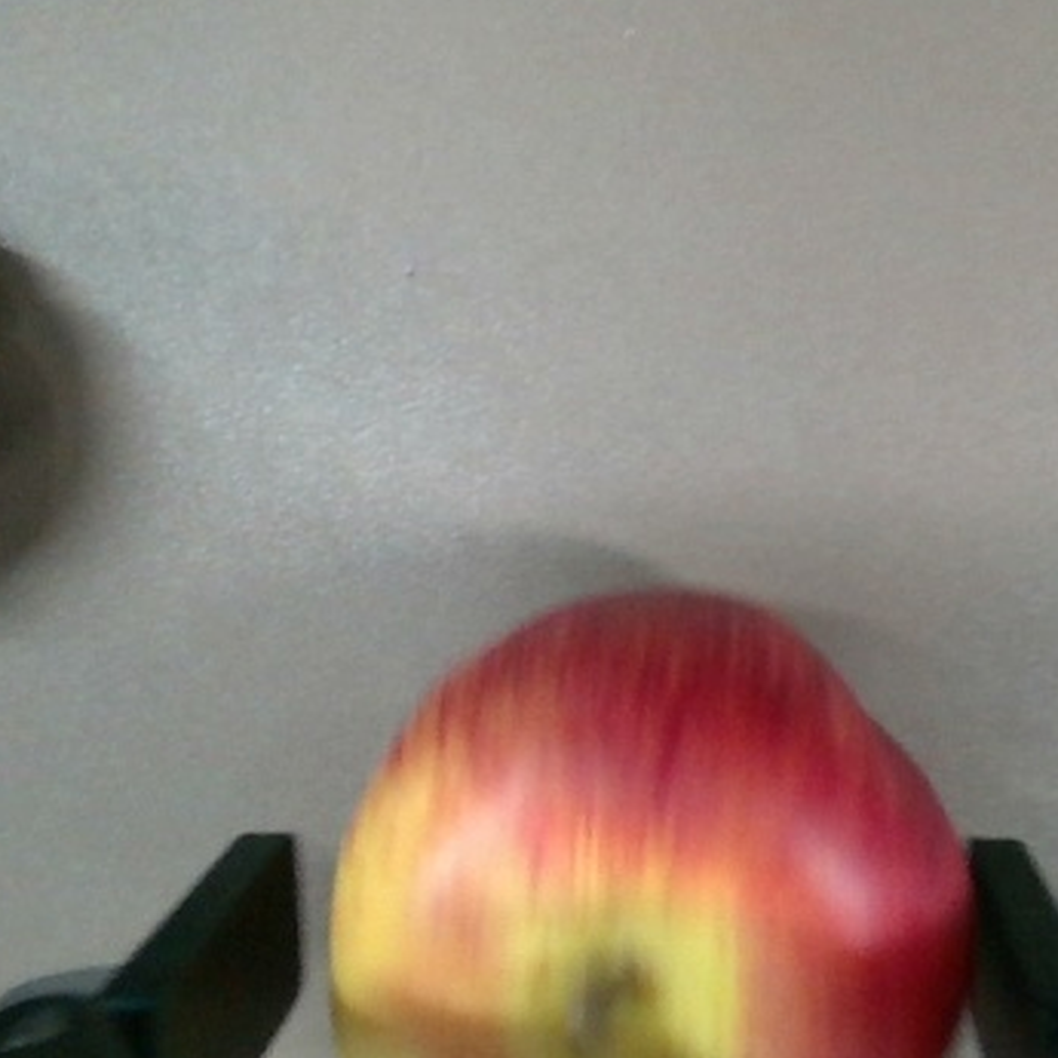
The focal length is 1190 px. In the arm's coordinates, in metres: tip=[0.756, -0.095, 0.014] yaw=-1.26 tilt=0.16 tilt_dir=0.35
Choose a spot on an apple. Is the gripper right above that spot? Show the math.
Apple: pixel (651, 924)
Where the gripper would land: (631, 910)
Offset right in the picture ≈ 0.006 m
Offset up in the picture ≈ 0.016 m
Picture right, in the arm's axes = (cos(yaw), sin(yaw)) = (cos(-1.26), sin(-1.26)) = (0.306, -0.952)
Picture up, in the arm's axes = (-sin(yaw), cos(yaw)) = (0.952, 0.306)
Move = offset right · picture right + offset up · picture up = 0.006 · (0.306, -0.952) + 0.016 · (0.952, 0.306) = (0.017, -0.001) m
Goal = tip + move = (0.756, -0.095) + (0.017, -0.001) = (0.773, -0.096) m
Distance to move = √(0.017² + (-0.001)²) = 0.017 m
Lined up (within 0.02 m)? 0.017 < 0.02, so yes
